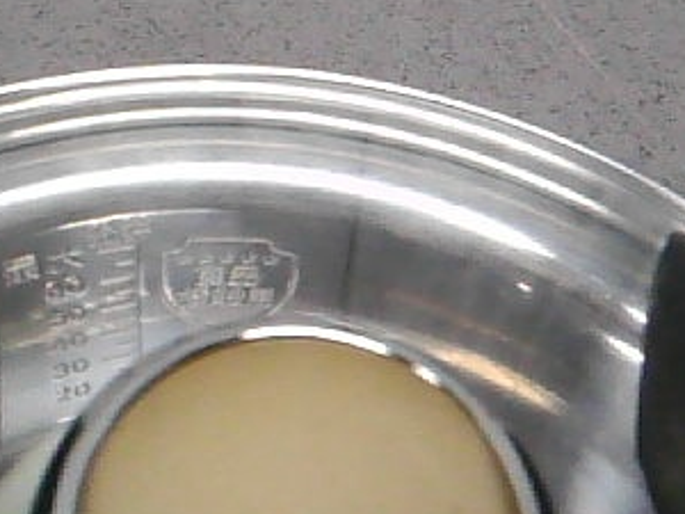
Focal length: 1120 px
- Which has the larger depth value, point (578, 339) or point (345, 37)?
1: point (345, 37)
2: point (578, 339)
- 1: point (345, 37)
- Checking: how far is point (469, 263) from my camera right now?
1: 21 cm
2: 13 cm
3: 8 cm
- 1: 21 cm
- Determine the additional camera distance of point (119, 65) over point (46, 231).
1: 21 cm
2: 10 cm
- 1: 21 cm
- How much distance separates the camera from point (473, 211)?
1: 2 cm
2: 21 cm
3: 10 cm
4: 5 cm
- 2: 21 cm
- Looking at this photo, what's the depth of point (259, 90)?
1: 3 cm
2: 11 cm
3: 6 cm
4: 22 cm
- 4: 22 cm
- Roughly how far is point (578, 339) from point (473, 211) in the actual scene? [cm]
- 3 cm
